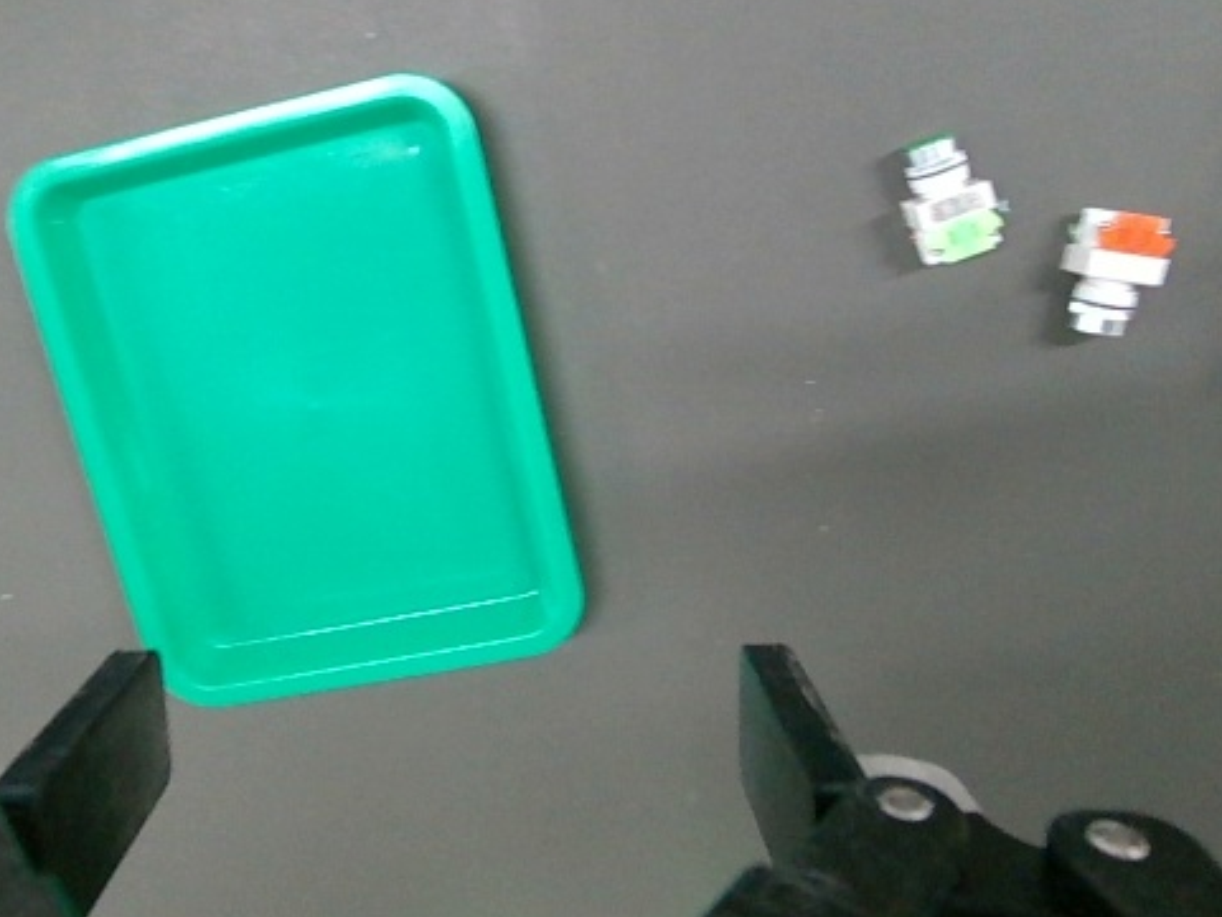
### Where along the depth axis is the green tray, counting from the camera (centimetres)? Round it. Tell me briefly.
Along the camera's viewing axis, the green tray is 56 cm out.

### Please check if the green tray's width goes beyond 50 cm. True or false?
false

